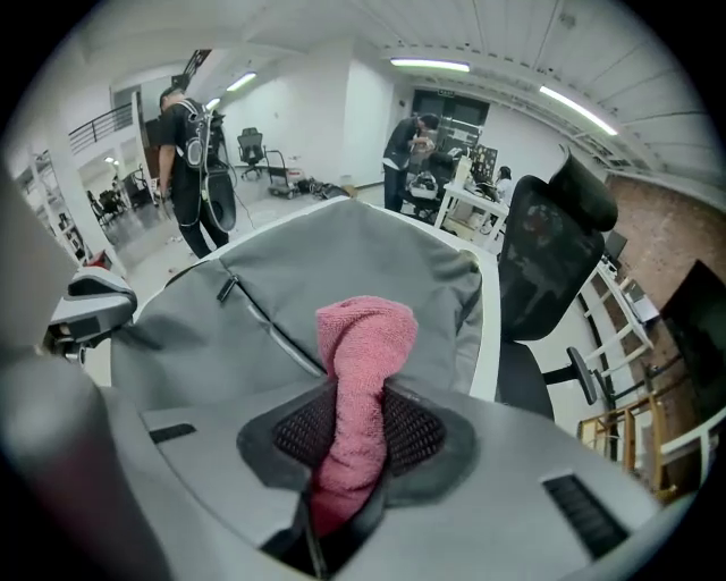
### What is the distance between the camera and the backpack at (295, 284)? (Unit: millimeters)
That's 188 mm.

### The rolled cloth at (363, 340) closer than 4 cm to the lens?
No.

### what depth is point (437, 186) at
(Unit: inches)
The camera is 75.5 in from point (437, 186).

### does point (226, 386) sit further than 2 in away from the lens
Yes.

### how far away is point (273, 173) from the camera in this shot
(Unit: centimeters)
About 244.0 cm from the camera.

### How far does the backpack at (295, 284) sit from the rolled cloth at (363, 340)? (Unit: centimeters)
Around 13.0 cm, point to point.

